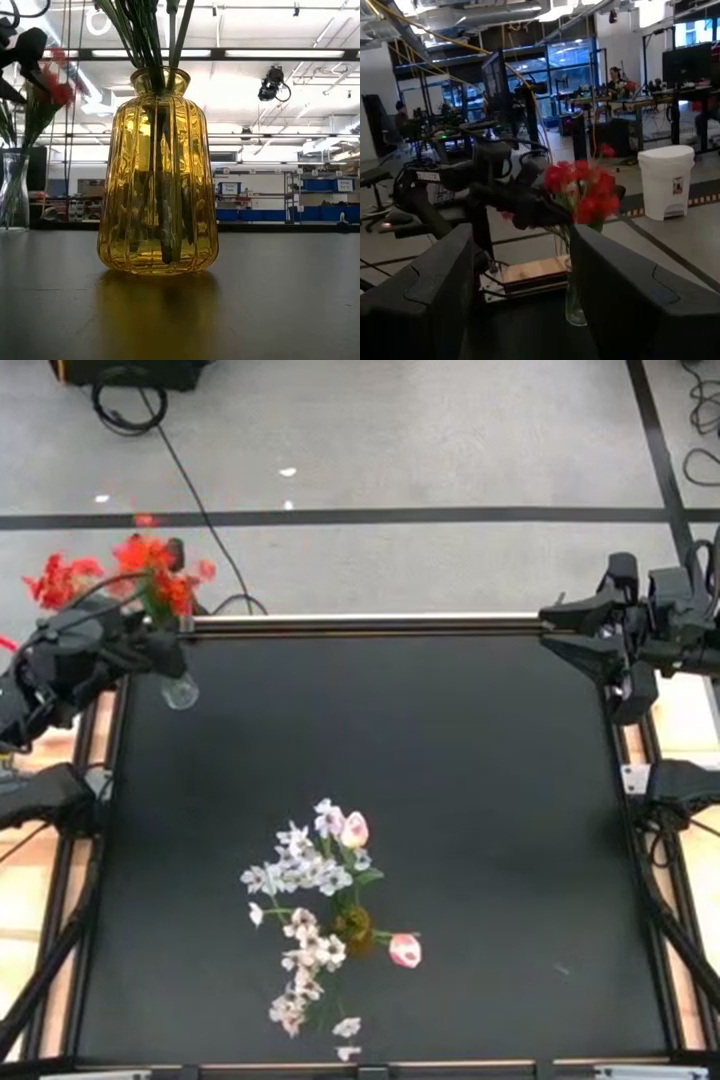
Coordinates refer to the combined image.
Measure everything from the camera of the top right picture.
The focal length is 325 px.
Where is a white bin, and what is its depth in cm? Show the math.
Pixel: (668, 180)
Endpoints: (665, 146), (673, 216)
Size in the image = sqrt((673 - 665)**2 + (216 - 146)**2) = 70 px
Physical size ~ 65.7 cm
Depth = focal length * physical size / size in the image = 325 * 65.7 / 70 = 305.0 cm
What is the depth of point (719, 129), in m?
5.040
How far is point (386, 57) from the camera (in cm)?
581.7
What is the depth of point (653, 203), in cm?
300.8
